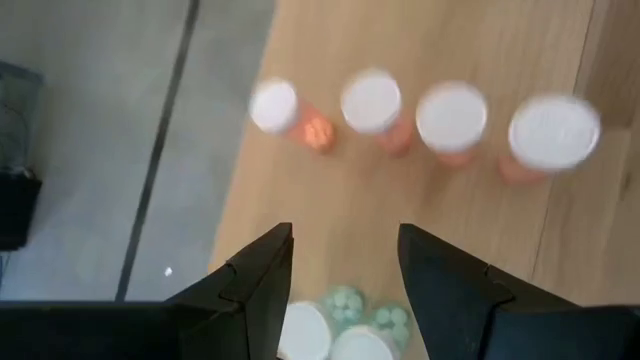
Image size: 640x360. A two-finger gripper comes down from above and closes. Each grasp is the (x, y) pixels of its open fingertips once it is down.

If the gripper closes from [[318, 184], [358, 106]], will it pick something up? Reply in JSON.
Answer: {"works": false, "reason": "slips"}

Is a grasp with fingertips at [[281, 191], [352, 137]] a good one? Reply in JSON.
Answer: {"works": false, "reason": "slips"}

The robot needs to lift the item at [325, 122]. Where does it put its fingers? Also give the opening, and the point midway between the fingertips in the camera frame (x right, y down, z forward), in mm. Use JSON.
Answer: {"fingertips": [[279, 157], [320, 86]], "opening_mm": 48, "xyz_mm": [-13, -35, 189]}

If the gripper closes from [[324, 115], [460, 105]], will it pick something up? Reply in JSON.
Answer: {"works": false, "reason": "blocked"}

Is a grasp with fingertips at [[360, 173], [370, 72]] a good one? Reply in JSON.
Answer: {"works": true}

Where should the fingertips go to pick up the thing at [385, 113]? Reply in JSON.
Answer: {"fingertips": [[348, 180], [415, 58]]}

